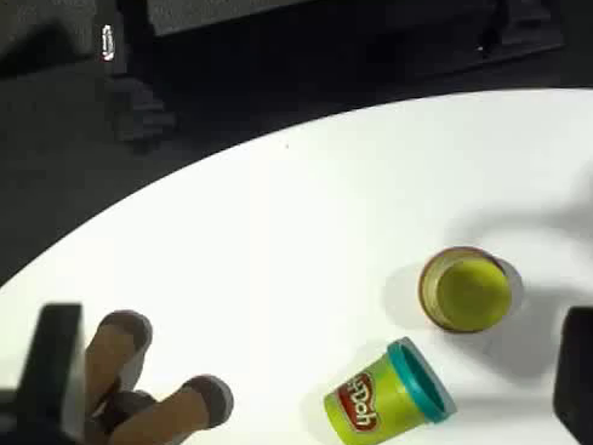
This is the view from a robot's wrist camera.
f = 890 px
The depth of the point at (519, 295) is 55 cm.
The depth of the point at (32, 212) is 129 cm.
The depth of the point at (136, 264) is 56 cm.
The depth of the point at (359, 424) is 52 cm.
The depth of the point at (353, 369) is 55 cm.
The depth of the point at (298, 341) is 55 cm.
